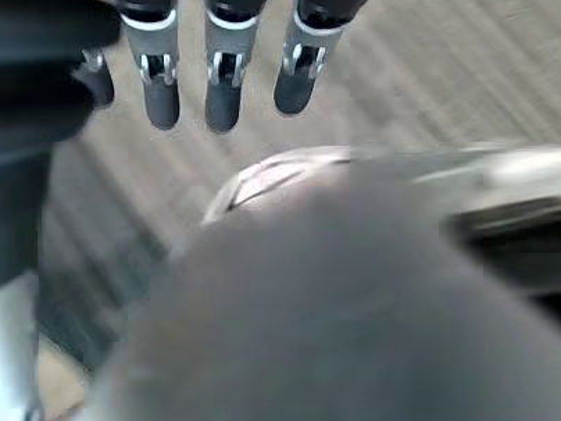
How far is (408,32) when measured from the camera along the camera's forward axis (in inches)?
21.50

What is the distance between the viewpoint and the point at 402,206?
0.522ft

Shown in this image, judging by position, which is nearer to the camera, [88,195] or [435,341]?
[435,341]

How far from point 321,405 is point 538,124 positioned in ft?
1.760

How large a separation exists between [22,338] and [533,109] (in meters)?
0.587

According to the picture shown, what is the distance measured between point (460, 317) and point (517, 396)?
0.024 m

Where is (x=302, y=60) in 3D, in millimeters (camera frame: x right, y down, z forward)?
(7, -50, 146)

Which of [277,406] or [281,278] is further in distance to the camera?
[281,278]

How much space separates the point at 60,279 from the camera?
0.597 meters

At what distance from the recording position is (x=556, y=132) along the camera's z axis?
0.533 m

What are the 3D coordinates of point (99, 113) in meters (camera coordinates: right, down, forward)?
(-0.269, -0.146, 0.595)

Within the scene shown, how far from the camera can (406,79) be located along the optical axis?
54.9 cm

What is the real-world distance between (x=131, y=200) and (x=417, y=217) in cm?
51.2

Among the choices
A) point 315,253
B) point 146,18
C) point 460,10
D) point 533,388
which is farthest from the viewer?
point 460,10

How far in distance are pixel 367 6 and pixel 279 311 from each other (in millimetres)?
519

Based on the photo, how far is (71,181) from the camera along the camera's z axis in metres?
0.598

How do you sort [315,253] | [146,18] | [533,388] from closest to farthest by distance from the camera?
[533,388]
[146,18]
[315,253]

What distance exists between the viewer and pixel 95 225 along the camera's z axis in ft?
1.947

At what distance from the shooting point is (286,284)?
13.4 centimetres

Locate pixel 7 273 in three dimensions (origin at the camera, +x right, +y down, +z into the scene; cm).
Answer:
(-4.1, 0.9, 5.7)

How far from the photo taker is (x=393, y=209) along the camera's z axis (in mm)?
158

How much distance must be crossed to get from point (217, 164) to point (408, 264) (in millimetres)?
467
